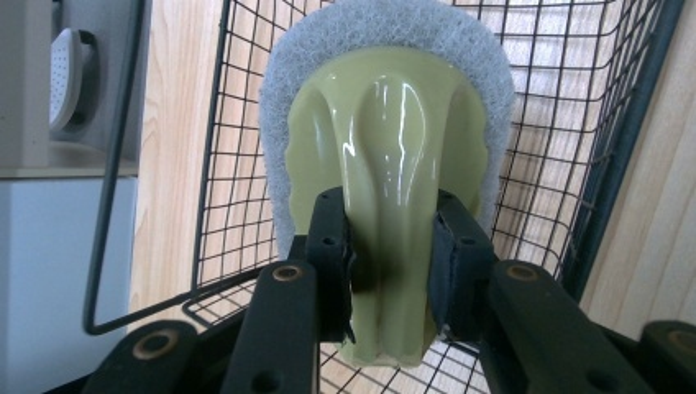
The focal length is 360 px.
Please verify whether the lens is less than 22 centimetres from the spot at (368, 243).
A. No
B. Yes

B

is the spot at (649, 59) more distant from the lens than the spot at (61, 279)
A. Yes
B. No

B

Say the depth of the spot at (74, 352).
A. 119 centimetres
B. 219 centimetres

A

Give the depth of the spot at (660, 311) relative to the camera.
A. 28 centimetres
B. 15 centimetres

B

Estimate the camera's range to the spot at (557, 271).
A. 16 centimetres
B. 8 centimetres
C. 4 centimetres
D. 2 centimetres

A

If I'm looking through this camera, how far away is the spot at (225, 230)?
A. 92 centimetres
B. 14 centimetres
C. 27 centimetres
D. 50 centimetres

C

